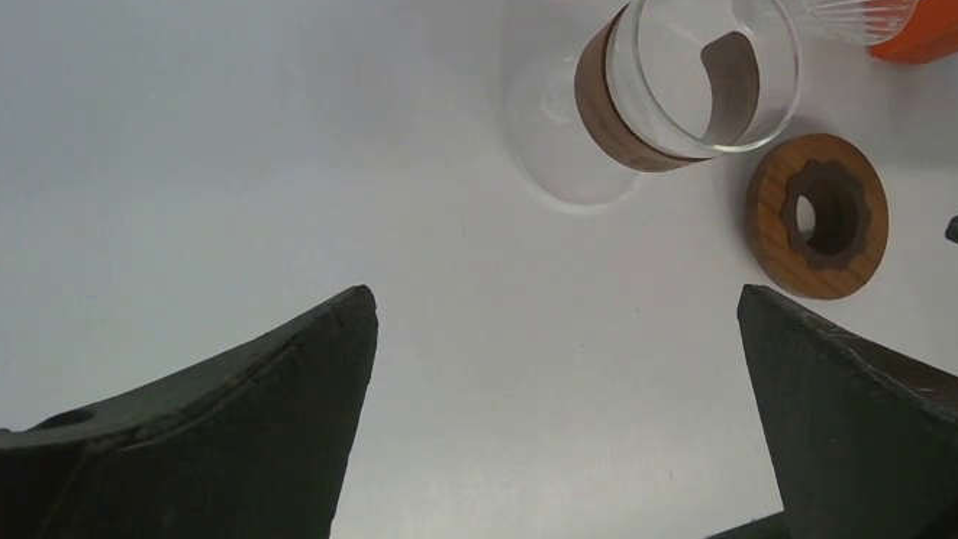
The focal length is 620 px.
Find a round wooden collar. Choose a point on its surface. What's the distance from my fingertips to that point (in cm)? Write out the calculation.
Where the fingertips would meet: at (557, 302), depth ~ 14.9 cm
Round wooden collar: at (823, 265), depth ~ 36.5 cm
Forward = object depth - fingertip depth = 36.5 - 14.9 = 21.6 cm
Right of the fingertips ~ 15.4 cm
Down from the fingertips ~ 0.4 cm
Total distance = sqrt(forward**2 + right**2 + down**2) = sqrt(21.6**2 + 15.4**2 + 0.4**2) = 26.5 cm
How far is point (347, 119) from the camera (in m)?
0.303
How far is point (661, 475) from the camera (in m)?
0.348
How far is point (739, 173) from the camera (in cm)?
38.2
